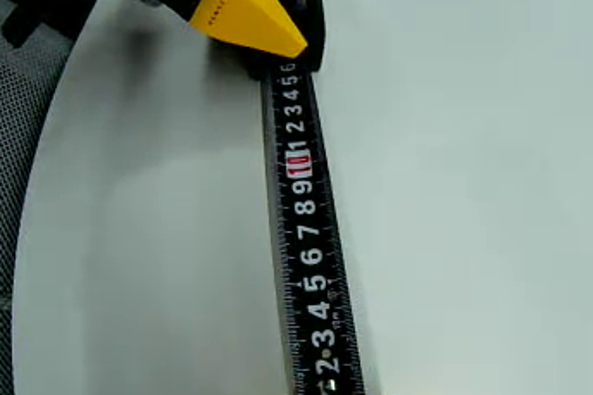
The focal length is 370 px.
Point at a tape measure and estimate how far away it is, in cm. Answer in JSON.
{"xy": [323, 349], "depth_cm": 11.2}
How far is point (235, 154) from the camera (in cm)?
16.0
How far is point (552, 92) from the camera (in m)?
0.170
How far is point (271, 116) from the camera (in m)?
0.150
